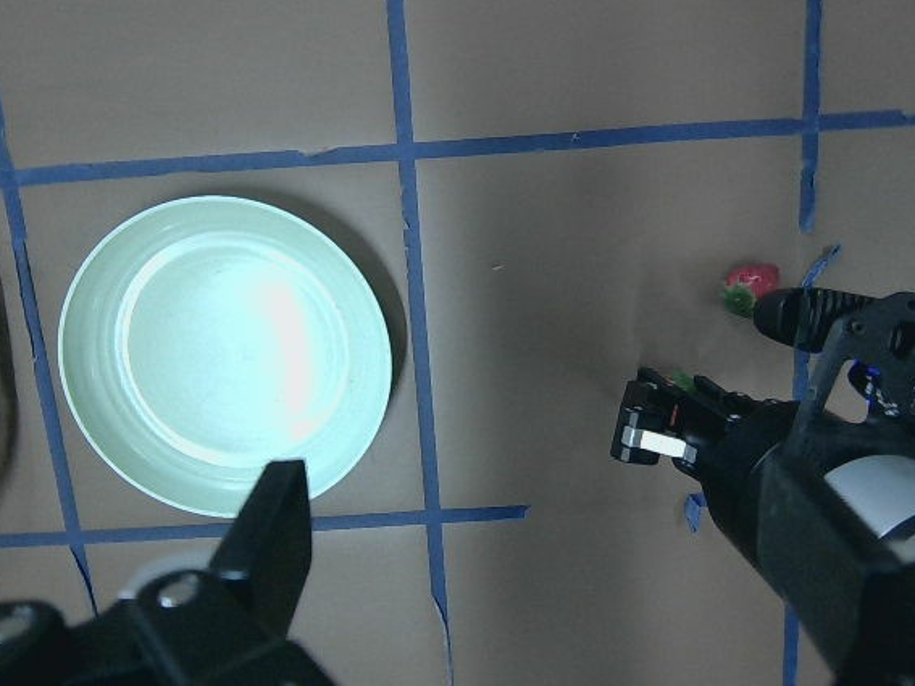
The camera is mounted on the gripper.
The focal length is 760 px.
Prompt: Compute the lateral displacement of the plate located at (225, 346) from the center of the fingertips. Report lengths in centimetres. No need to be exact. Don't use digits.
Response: Left by eighteen centimetres.

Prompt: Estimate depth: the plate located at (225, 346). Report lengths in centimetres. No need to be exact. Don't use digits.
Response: Forty-seven centimetres.

